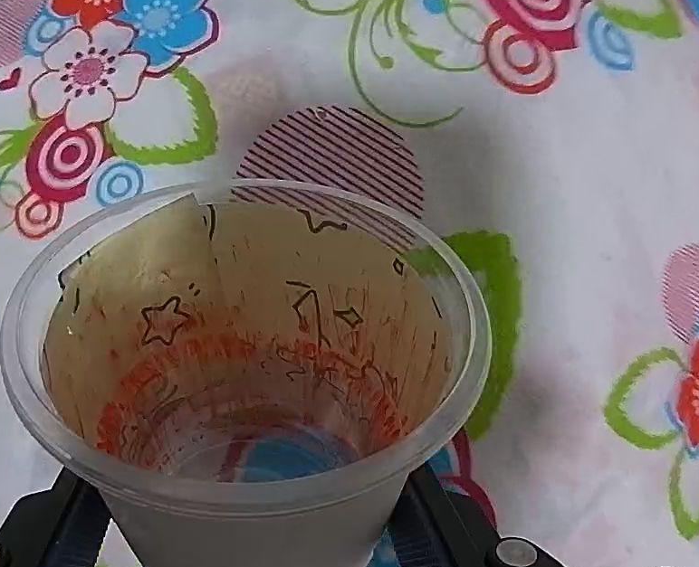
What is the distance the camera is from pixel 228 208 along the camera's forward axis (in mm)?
106

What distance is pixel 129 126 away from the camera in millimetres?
163

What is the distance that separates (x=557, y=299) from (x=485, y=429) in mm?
47

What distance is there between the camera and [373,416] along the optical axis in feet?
0.393

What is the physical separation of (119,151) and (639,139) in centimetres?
18.6

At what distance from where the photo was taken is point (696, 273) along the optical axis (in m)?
0.183

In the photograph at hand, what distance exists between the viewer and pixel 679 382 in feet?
0.579

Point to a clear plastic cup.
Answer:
(242, 405)

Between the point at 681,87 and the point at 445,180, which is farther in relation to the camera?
the point at 681,87

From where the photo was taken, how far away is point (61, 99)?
0.162 m

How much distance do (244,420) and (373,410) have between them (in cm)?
3.7

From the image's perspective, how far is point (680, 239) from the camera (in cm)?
18.4

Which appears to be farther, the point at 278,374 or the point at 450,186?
the point at 450,186

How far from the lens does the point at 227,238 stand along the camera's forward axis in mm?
109

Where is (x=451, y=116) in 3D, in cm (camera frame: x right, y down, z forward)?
(3.5, -5.5, 17.8)

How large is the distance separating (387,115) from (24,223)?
0.399ft

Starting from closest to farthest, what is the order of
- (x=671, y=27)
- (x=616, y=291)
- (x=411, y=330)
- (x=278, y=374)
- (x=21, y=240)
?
(x=411, y=330) → (x=278, y=374) → (x=21, y=240) → (x=616, y=291) → (x=671, y=27)

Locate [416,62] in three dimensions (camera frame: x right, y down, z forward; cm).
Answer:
(2.5, -7.5, 17.9)
